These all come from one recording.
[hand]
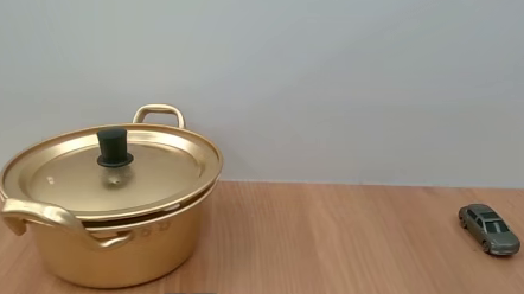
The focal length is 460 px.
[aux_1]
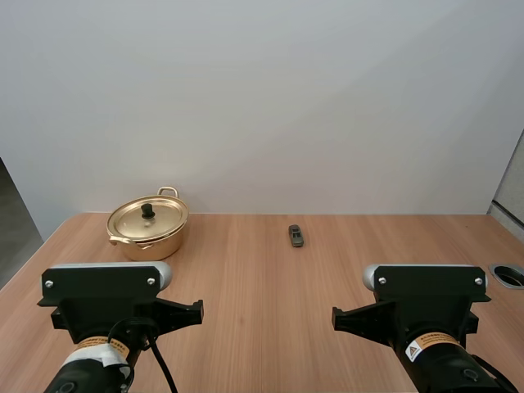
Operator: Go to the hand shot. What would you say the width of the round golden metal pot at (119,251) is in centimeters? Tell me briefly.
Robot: About 14.5 centimetres across.
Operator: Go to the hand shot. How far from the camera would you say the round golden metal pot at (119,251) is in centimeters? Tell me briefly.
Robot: Close to 32.1 centimetres.
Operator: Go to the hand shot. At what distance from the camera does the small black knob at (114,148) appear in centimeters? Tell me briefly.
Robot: I'd estimate 34.6 centimetres.
